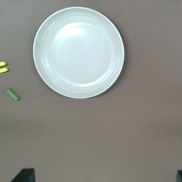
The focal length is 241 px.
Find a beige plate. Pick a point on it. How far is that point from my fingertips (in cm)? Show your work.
Where the fingertips would meet: at (108, 175), depth ~ 16.4 cm
Beige plate: at (79, 51), depth ~ 54.3 cm
Forward = object depth - fingertip depth = 54.3 - 16.4 = 37.9 cm
Right of the fingertips ~ -9.0 cm
Down from the fingertips ~ -14.1 cm
Straight-line distance = sqrt(forward**2 + right**2 + down**2) = sqrt(37.9**2 + (-9.0)**2 + (-14.1)**2) = 41.4 cm
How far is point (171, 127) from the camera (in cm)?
57.9
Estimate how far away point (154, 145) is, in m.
0.590
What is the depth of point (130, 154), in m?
0.595
